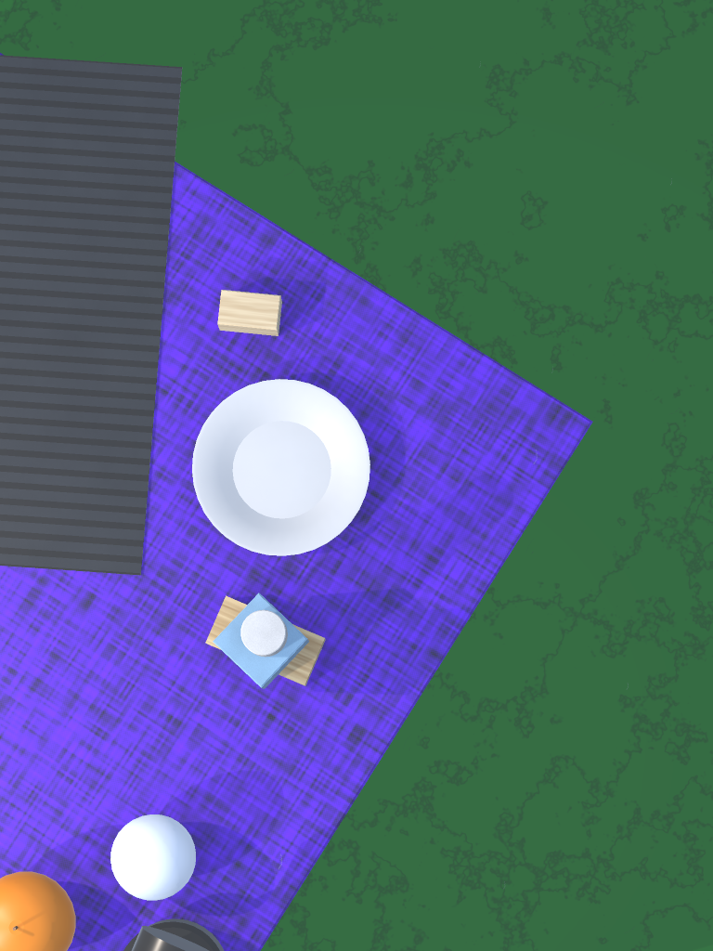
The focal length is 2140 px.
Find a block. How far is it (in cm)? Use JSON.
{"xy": [250, 312], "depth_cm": 173.6}
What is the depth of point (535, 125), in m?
2.653
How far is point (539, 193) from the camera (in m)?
2.643
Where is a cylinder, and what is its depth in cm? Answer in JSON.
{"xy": [264, 632], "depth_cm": 161.6}
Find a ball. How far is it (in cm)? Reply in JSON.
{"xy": [153, 857], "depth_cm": 164.6}
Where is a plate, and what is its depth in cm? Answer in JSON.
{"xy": [280, 467], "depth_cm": 174.5}
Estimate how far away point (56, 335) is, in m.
1.761
